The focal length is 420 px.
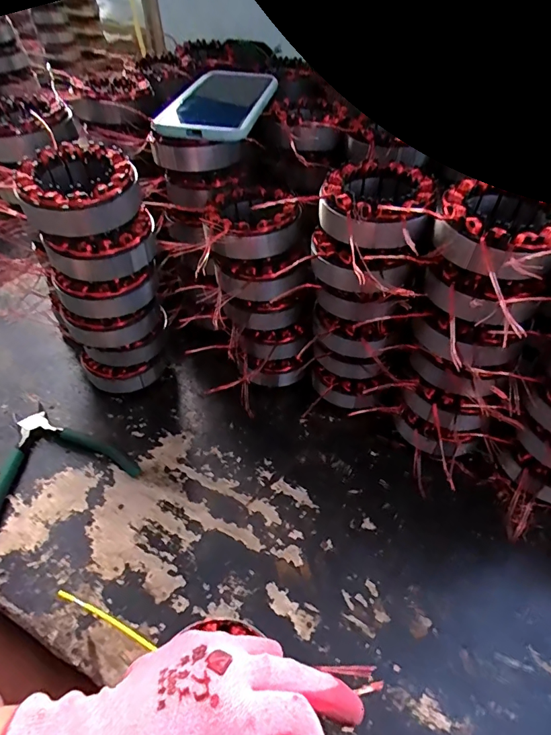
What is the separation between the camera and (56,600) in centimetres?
31.8

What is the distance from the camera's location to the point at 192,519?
36.8 cm

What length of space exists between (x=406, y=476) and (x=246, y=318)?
212mm

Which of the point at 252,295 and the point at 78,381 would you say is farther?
the point at 78,381

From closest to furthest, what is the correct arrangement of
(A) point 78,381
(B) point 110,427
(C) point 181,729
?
(C) point 181,729, (B) point 110,427, (A) point 78,381

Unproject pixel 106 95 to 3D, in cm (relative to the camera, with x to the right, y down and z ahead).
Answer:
(-17.6, -28.3, 43.7)

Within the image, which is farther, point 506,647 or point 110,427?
point 110,427

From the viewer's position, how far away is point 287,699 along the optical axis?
0.217 m

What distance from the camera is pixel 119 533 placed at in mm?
358

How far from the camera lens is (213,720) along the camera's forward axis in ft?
0.657

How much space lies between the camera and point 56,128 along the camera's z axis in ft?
1.233

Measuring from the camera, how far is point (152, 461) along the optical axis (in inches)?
16.09

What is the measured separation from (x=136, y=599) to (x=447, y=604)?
9.43 inches

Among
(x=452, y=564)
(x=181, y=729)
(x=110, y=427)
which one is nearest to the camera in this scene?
(x=181, y=729)

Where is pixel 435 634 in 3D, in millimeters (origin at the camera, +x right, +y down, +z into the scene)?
(118, 197, 309)

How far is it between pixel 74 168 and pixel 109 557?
0.318m

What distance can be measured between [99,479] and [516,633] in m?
0.365

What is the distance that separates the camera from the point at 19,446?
1.345ft

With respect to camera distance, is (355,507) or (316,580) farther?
(355,507)

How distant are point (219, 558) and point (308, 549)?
0.244 feet

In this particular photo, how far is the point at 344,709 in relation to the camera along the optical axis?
238 millimetres

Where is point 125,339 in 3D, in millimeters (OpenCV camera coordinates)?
(-144, -27, 402)

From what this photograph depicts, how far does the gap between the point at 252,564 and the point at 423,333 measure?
23.6 cm
